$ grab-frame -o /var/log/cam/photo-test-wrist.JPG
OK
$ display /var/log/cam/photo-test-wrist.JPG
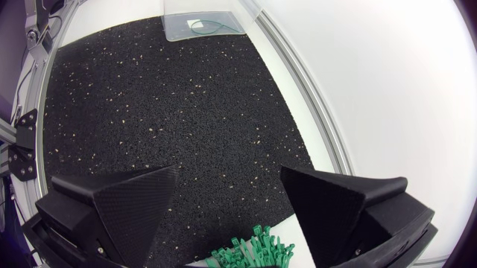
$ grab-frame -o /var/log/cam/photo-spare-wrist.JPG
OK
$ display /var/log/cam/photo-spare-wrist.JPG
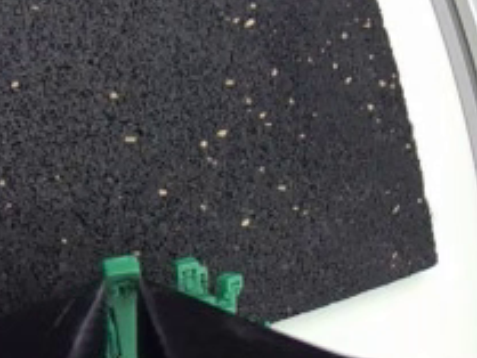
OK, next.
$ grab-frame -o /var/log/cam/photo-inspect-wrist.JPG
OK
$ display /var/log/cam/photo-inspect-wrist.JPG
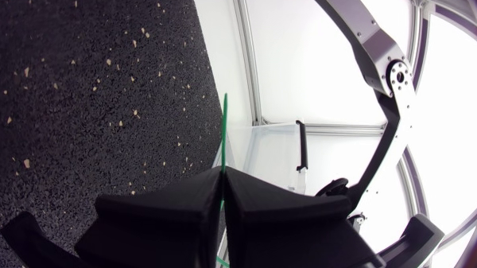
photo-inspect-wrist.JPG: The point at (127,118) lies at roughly 14.4 centimeters from the camera.
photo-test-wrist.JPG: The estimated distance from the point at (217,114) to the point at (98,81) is 27.9 centimeters.
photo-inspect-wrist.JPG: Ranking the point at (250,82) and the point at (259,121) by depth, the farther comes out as the point at (259,121).
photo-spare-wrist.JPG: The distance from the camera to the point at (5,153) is 22.9 centimeters.
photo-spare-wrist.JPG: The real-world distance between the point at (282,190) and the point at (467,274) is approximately 19.1 centimeters.
